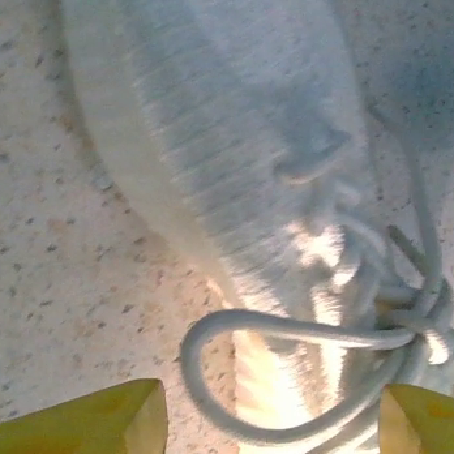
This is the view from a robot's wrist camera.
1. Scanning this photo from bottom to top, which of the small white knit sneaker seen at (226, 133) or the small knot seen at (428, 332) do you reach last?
The small white knit sneaker.
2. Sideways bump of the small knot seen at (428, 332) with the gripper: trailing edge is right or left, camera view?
Left.
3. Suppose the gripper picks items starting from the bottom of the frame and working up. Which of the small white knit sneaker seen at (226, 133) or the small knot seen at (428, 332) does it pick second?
The small white knit sneaker.
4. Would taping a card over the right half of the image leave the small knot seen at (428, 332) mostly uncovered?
No.
